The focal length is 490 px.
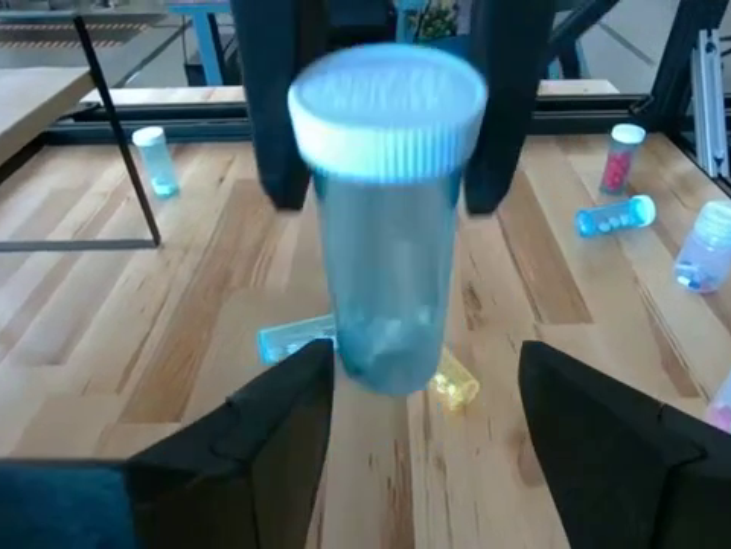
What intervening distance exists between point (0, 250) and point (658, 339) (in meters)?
0.524

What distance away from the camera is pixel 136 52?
3576mm

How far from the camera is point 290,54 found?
0.094 m

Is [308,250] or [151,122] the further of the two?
[151,122]

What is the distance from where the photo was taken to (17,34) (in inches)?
161.64

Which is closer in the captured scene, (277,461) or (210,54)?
(277,461)

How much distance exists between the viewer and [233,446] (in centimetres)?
6.2

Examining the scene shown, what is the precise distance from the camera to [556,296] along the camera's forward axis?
1.167ft

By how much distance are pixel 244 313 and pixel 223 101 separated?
421 mm

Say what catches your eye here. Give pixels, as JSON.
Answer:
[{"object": "light-blue medicine bottle", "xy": [387, 261]}]

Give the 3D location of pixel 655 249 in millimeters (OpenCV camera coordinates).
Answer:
(239, -21, 393)

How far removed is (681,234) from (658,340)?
0.464ft

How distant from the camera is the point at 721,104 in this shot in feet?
1.569

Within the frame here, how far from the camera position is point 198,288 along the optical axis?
384 mm

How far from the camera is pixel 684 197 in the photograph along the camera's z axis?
0.452 meters

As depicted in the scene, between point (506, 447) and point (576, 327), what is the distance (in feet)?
0.364

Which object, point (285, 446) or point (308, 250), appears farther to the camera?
point (308, 250)

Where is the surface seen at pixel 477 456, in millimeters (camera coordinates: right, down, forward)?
(61, 99, 264)
